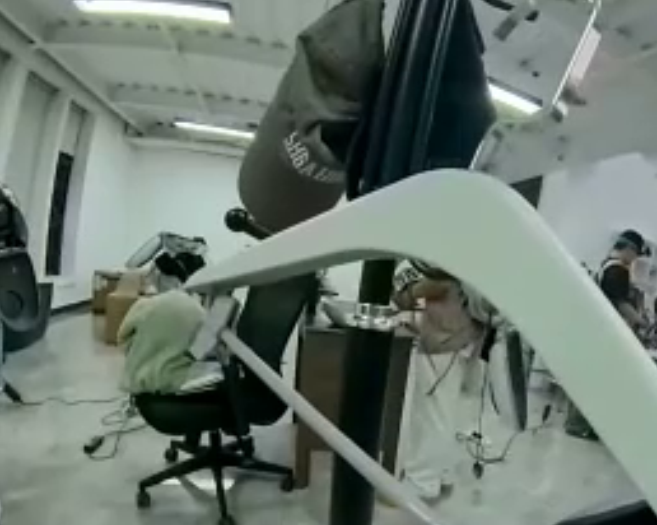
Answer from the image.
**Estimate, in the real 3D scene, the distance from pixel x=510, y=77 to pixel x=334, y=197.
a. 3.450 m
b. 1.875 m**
a

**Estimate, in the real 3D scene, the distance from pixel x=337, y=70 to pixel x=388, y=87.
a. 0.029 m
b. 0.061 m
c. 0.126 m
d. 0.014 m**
b

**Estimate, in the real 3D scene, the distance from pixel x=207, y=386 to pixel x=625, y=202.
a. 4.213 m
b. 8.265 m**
a

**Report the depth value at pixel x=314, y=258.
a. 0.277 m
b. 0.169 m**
b

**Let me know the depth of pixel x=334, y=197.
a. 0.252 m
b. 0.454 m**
b

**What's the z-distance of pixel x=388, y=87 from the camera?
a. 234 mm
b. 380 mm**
b

